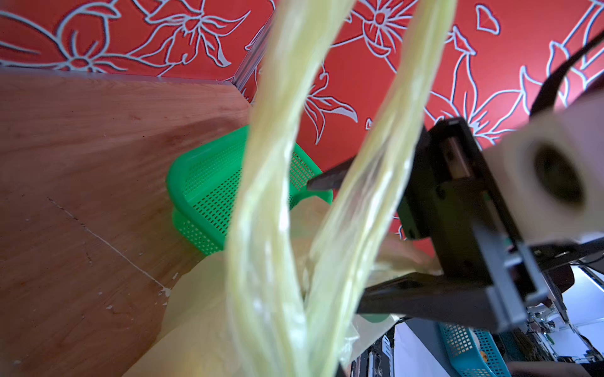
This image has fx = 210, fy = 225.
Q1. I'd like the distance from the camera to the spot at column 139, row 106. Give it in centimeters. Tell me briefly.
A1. Roughly 41.2 cm from the viewpoint.

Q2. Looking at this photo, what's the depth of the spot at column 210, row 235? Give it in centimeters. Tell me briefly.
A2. 28.9 cm from the camera.

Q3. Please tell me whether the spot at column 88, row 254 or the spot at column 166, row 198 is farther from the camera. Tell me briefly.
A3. My answer is the spot at column 166, row 198.

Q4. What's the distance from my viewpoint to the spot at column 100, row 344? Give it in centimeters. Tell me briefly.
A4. 21.8 cm from the camera.

